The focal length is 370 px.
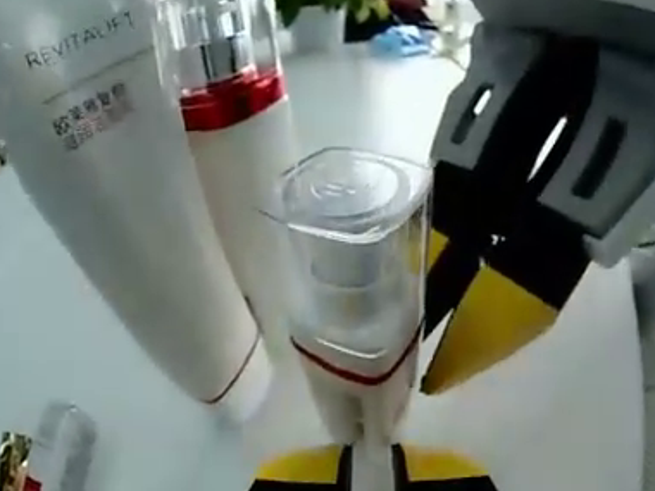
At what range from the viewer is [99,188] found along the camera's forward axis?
72 mm

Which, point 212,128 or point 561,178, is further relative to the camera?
point 212,128

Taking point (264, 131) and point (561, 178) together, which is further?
point (264, 131)

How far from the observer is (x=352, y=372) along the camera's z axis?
78mm

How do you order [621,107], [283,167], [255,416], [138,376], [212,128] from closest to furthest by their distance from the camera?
[621,107]
[212,128]
[283,167]
[255,416]
[138,376]

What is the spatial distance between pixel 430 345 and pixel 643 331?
0.14 m

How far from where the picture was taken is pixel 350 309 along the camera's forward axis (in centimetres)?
6.9

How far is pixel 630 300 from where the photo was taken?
174mm

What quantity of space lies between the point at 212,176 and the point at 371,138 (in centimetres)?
28.4

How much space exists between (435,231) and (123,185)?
0.09 m

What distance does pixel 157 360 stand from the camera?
111 mm

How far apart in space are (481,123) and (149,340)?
0.13 m

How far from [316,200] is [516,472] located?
141mm

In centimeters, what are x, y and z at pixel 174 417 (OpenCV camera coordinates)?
(-7.8, 8.3, 15.6)

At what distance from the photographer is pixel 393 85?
531 millimetres

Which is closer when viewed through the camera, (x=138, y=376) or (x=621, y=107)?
(x=621, y=107)

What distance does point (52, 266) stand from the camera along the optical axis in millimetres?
272

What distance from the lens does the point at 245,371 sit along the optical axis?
0.14m

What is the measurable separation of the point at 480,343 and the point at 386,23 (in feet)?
3.38

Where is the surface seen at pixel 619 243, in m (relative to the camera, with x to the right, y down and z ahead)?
(0.073, -0.003, 0.071)

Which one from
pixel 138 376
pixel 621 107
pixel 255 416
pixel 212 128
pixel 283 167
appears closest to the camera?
pixel 621 107

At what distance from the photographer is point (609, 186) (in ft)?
0.24

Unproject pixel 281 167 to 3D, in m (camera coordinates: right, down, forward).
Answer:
(-0.017, -0.028, 0.131)
